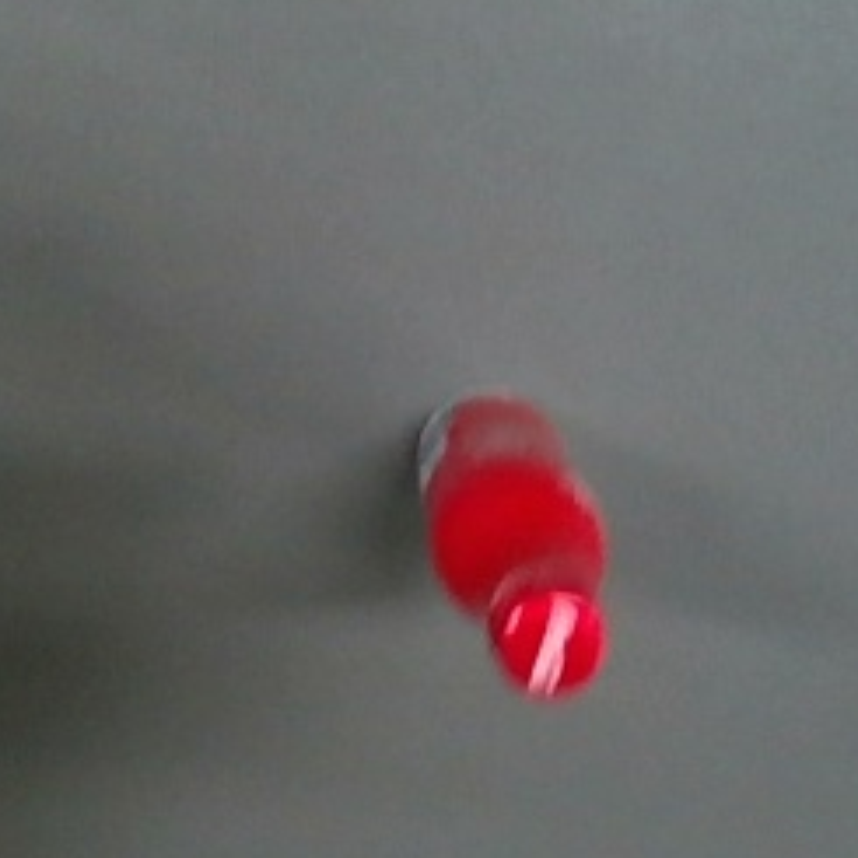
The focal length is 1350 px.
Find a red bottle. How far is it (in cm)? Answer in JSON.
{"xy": [516, 544], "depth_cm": 36.9}
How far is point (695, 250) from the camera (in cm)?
49.1
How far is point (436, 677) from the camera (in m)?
0.538
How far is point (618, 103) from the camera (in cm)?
47.7
